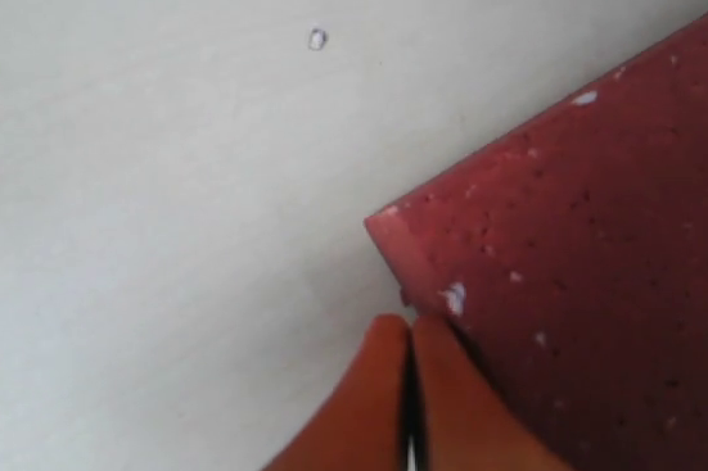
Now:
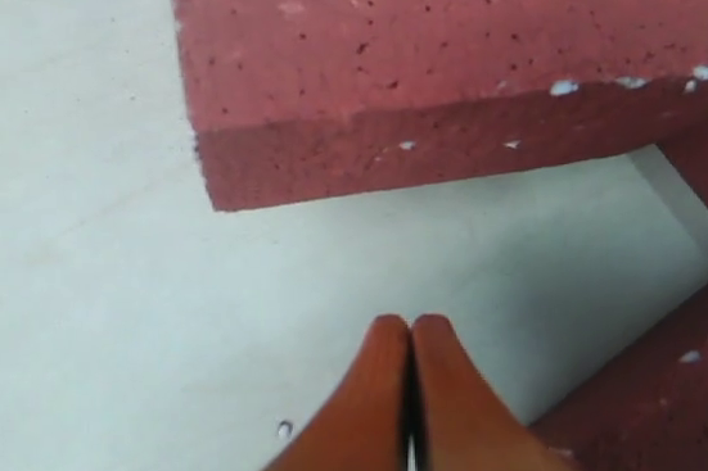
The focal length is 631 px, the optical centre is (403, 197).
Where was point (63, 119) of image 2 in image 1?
out of view
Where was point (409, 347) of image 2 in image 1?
on the gripper
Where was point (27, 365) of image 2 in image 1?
out of view
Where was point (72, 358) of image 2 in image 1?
out of view
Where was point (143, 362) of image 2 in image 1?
out of view
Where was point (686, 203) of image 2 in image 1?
out of view
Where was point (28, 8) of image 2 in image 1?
out of view
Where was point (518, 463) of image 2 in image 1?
on the gripper
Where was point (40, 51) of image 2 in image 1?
out of view
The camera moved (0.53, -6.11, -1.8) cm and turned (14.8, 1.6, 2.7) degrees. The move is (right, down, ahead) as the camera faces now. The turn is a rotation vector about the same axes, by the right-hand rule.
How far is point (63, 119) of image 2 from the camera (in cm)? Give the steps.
Match in image 1: out of view, so can't triangulate
Depth by eye: about 20.0 cm
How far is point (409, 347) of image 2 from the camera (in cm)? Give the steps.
Match in image 1: it moves with the camera, so can't triangulate
Depth by eye: about 10.1 cm
